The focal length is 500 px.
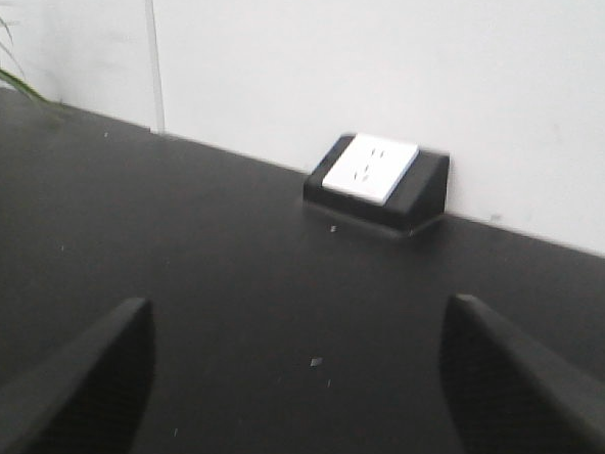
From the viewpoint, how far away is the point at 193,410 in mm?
309

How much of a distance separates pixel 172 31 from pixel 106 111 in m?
0.305

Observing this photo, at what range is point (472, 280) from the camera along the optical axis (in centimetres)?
44.4

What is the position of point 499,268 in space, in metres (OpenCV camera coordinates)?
(0.176, 0.036, 0.463)

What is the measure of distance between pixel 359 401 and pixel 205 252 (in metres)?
0.234

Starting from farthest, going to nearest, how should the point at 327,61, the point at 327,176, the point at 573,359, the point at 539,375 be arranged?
the point at 327,61 → the point at 327,176 → the point at 573,359 → the point at 539,375

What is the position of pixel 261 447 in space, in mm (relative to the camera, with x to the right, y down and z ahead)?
(-22, 119, 285)

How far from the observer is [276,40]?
2.232 feet

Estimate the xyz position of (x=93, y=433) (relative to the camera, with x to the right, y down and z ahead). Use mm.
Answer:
(-34, 34, 86)

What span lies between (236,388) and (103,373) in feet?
0.820

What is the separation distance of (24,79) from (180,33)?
671 millimetres

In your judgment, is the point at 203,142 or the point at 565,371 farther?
the point at 203,142

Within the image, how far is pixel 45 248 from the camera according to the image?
19.77 inches

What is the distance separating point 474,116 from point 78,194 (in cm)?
47.5

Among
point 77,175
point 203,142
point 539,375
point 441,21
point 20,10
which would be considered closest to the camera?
point 539,375

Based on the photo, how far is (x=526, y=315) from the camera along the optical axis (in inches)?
15.59

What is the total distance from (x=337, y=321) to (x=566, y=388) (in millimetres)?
315

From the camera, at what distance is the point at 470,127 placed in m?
0.536

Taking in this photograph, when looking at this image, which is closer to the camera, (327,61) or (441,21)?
(441,21)

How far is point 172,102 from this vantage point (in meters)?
0.884

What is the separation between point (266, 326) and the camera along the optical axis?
38.4 centimetres

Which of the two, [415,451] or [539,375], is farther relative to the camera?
[415,451]

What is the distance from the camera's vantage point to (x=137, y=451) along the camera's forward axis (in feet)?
0.935
